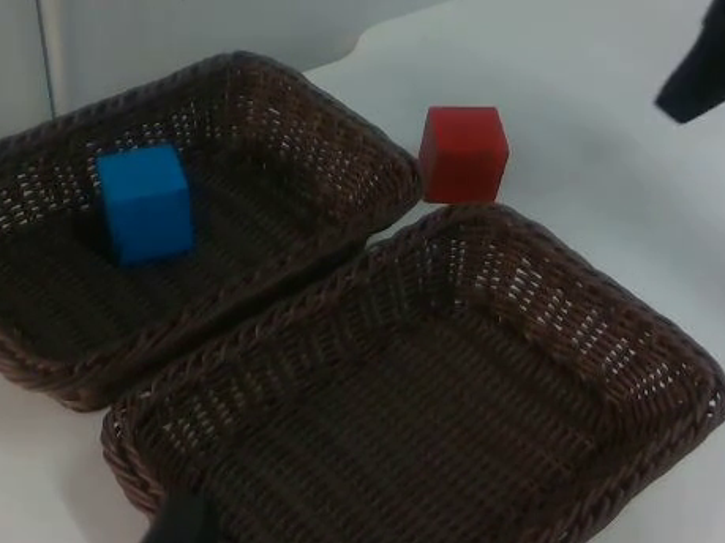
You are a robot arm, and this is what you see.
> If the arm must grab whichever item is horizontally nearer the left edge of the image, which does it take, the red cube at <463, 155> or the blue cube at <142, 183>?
The blue cube.
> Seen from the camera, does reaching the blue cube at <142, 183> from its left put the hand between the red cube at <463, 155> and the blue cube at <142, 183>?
No.
